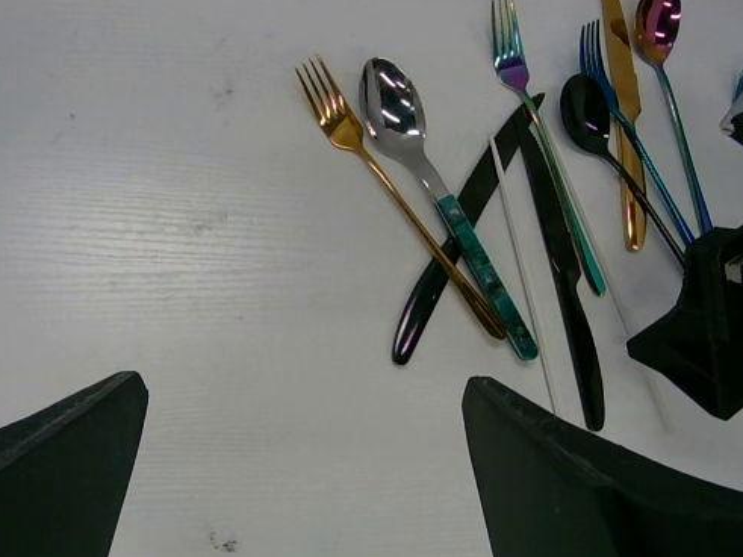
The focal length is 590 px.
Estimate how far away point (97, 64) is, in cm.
35.6
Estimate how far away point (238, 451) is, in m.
0.338
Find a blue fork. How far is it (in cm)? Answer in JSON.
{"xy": [592, 59], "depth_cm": 41.5}
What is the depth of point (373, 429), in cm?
35.3
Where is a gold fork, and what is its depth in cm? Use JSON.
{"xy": [336, 117], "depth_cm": 37.3}
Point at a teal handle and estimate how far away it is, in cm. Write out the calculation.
Pixel: (454, 215)
Edge pixels: (443, 197), (532, 359)
Span in the image = sqrt((532 - 443)**2 + (359 - 197)**2) = 185 px
Physical span ~ 11.5 cm
Depth = focal length * physical span / span in the image = 590 * 11.5 / 185 = 36.7 cm
